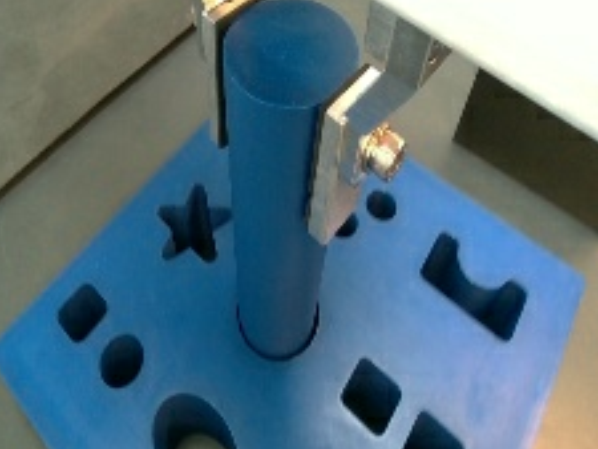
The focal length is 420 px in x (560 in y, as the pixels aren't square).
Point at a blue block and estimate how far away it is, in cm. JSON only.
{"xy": [397, 447], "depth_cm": 19.0}
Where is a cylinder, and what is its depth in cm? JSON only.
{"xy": [285, 59], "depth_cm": 12.2}
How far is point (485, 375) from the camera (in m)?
0.204
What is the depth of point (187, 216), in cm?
26.4
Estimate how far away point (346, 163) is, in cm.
11.8
